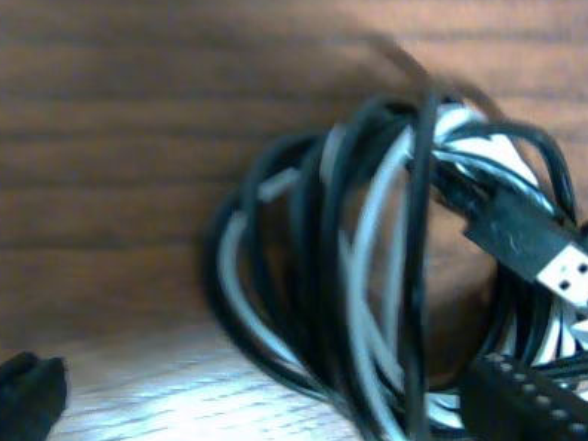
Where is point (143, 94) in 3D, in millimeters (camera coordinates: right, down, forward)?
(-37, -31, 114)

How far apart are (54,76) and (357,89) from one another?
0.077 meters

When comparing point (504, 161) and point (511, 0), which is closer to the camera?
point (504, 161)

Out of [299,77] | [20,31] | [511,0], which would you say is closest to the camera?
[20,31]

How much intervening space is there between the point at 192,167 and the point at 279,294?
0.126 feet

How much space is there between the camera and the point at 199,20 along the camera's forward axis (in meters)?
0.118

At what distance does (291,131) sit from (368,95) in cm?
2.5

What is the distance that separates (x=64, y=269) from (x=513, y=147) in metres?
0.113

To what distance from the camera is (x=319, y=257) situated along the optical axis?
0.345 feet

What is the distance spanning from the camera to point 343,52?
13.0 centimetres

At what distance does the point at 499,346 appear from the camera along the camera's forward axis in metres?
0.144

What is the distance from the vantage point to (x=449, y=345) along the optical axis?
0.142 metres

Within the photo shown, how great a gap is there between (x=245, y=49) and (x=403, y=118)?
0.143ft

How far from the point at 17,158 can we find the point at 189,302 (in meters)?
0.052

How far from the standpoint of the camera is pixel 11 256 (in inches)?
4.16

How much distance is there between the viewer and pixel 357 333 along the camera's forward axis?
101 millimetres

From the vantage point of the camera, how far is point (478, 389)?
85mm

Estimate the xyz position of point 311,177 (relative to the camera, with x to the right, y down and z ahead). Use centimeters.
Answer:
(0.4, -1.0, 10.9)

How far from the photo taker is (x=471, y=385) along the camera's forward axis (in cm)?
8.9

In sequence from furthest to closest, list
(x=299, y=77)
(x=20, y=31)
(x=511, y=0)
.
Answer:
(x=511, y=0) > (x=299, y=77) > (x=20, y=31)

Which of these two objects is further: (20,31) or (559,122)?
(559,122)

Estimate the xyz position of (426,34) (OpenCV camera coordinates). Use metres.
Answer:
(0.038, -0.053, 0.138)

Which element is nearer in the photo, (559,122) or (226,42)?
(226,42)
